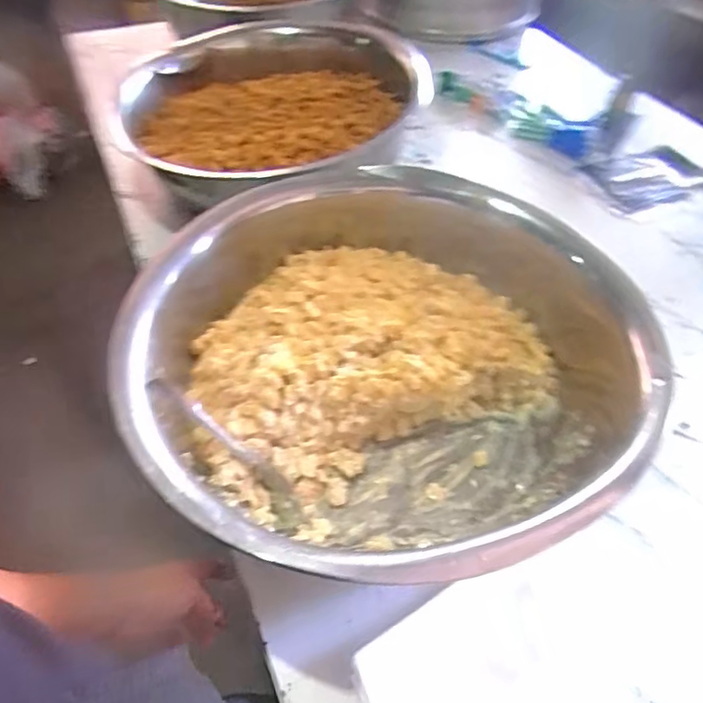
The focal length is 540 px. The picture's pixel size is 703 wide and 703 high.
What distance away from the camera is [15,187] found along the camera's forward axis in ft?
6.838

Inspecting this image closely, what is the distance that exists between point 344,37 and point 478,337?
2.689 ft

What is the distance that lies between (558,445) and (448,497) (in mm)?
145

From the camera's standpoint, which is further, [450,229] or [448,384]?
[450,229]

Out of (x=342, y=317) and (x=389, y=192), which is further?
(x=389, y=192)

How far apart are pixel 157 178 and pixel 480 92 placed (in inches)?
29.93

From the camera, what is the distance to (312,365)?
0.609 m

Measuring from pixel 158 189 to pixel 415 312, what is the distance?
590 mm

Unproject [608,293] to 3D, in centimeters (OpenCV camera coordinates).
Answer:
(28.1, -6.3, 58.9)

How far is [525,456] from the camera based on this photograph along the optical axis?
0.651 m

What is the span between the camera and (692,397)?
0.732 meters

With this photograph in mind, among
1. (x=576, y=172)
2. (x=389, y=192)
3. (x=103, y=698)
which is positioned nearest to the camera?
(x=103, y=698)

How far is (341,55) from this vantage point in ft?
3.910

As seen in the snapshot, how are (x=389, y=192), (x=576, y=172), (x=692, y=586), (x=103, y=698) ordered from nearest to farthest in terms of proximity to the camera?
(x=103, y=698) → (x=692, y=586) → (x=389, y=192) → (x=576, y=172)

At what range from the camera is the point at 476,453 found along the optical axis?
655mm

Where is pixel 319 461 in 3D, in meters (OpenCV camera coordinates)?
(-0.037, 0.127, 0.624)

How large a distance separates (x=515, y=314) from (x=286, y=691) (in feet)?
1.706

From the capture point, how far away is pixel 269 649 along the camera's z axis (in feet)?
1.716

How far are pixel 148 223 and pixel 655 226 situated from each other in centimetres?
91.6

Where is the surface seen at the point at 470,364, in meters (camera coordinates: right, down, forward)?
(0.143, 0.015, 0.648)

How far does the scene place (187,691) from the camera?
22.3cm

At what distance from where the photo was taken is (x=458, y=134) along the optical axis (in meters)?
1.213

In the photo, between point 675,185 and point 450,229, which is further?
point 675,185
